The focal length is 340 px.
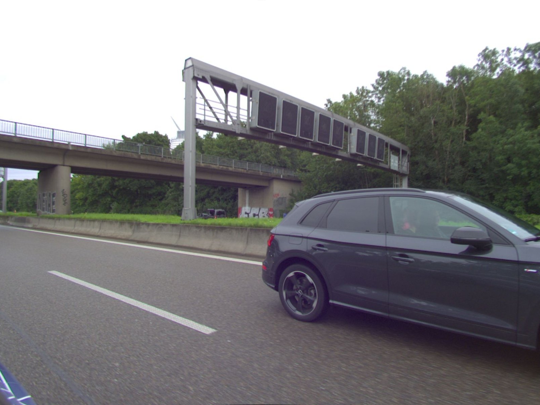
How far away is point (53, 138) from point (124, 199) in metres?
54.4

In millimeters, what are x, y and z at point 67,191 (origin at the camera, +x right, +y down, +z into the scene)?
(-16484, -888, 27112)

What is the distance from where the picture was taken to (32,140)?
24585 mm

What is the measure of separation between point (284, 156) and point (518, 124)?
120 feet

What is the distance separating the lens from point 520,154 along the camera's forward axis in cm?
3298

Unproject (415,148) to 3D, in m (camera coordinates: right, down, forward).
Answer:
(18.40, -6.59, 42.75)

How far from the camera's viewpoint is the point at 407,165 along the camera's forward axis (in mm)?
34934

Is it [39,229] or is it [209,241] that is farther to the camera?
[39,229]

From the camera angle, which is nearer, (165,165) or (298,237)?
(298,237)

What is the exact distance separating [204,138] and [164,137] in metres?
17.3

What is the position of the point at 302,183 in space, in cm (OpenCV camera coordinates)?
(441, -253, 4560)

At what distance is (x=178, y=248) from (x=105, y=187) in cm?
6806

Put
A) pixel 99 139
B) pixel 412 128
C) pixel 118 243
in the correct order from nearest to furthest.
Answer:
pixel 118 243 < pixel 99 139 < pixel 412 128

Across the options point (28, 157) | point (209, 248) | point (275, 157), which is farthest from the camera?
point (275, 157)

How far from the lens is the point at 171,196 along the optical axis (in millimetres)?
65181

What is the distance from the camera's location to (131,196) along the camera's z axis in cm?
7594

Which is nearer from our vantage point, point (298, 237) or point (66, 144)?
point (298, 237)

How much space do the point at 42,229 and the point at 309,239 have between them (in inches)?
966

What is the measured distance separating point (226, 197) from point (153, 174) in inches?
1187

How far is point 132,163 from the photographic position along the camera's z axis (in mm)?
31588

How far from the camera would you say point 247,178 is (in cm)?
4337

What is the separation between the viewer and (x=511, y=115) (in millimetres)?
31693

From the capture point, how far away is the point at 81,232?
18.0 m
